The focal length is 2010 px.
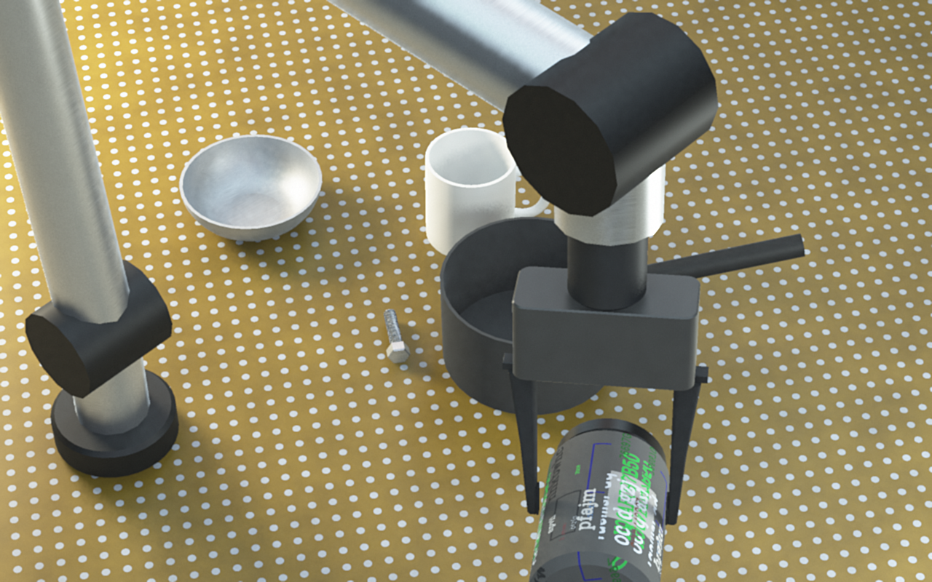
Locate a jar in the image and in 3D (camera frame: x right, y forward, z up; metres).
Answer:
(603, 506), at (0.089, 1.300, -0.139)

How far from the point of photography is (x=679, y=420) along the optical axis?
4.176ft

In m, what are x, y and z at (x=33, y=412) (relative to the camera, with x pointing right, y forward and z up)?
(-0.398, 1.854, -0.112)

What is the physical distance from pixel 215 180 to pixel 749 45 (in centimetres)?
62.6

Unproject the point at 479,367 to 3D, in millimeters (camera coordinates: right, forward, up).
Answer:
(12, 1831, -69)

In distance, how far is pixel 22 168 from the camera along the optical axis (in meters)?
1.596

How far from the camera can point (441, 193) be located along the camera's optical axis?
195.3 cm

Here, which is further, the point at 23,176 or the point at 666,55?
the point at 23,176

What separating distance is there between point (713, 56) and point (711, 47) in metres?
0.016

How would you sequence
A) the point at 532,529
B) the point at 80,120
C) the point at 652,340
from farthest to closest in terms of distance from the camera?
the point at 532,529, the point at 80,120, the point at 652,340

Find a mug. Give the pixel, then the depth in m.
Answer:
[466, 202], 1.948 m

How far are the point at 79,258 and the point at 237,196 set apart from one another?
0.427 m

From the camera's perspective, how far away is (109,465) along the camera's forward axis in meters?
1.782

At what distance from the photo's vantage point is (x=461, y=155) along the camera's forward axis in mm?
2016

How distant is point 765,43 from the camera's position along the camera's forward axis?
2.256 metres

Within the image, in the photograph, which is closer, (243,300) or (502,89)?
(502,89)

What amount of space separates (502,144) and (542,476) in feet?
1.197

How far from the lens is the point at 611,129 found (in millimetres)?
1110

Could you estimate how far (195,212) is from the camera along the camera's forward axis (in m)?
1.982
